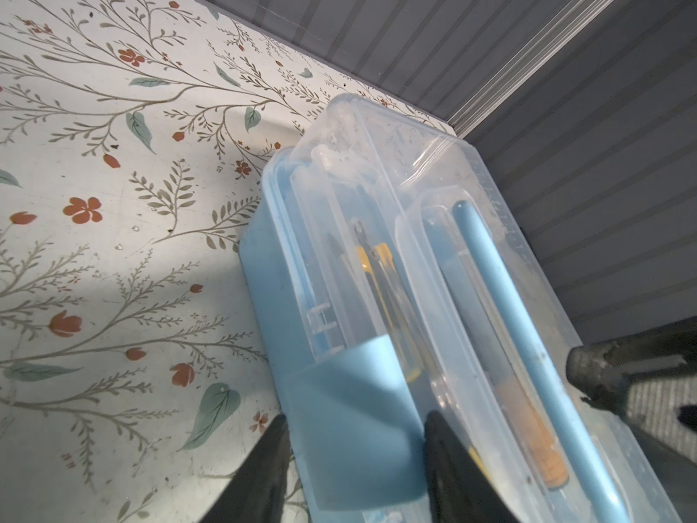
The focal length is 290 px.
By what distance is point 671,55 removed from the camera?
1.435 ft

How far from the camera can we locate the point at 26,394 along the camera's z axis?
4.95 inches

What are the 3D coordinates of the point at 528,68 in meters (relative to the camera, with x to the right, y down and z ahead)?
(0.362, -0.362, 0.578)

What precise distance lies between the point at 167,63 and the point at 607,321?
70.9cm

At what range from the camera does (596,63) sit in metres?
0.51

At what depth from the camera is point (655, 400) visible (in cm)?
9.9

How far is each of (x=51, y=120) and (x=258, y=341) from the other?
170 millimetres

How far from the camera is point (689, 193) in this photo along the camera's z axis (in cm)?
42.9

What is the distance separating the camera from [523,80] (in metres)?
0.59

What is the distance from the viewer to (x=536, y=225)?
0.59m

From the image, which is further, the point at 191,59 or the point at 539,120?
the point at 539,120

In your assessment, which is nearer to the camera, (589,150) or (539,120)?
(589,150)

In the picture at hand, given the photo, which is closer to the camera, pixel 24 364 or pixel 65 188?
pixel 24 364

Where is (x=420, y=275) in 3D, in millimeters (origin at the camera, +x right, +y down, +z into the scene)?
(27, 5, 110)

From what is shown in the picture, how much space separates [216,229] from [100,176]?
0.223 feet

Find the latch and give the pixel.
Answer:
(345, 398)

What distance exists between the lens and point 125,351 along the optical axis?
0.494 feet

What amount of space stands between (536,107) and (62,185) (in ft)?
2.36
